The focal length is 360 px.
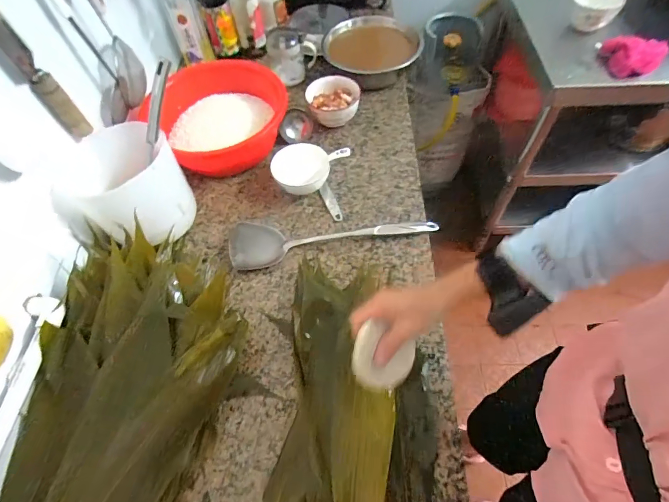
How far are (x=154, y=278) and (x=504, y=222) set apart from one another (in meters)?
1.218

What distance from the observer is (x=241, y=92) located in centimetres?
80.8

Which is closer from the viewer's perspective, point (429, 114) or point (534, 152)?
point (534, 152)

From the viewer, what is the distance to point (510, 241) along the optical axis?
1.354 ft

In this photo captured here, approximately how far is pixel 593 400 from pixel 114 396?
21.91 inches

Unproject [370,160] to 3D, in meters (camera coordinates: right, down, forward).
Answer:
(0.073, -0.185, 0.756)

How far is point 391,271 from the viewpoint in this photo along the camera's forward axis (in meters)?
0.613

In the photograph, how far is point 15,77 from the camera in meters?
0.489

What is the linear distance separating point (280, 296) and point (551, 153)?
3.151 feet

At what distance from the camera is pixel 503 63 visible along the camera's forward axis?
4.203 ft

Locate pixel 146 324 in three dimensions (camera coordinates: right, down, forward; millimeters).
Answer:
(-257, 101, 489)

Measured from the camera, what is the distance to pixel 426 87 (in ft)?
4.111

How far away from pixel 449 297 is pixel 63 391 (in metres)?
0.519

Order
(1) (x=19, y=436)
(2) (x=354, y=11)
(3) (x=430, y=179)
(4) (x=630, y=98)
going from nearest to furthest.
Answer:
(1) (x=19, y=436) → (4) (x=630, y=98) → (2) (x=354, y=11) → (3) (x=430, y=179)

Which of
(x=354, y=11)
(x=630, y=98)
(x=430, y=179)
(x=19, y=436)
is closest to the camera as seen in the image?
(x=19, y=436)

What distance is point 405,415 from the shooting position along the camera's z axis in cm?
48.9

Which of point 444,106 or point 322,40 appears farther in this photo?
point 444,106

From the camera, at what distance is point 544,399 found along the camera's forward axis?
41.9 centimetres

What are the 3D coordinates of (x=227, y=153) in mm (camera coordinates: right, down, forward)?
(-193, -175, 654)

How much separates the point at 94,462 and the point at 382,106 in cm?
82.7

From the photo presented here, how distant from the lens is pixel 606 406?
0.336 m

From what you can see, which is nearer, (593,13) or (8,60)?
(8,60)

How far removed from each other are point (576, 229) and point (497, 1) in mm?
1174
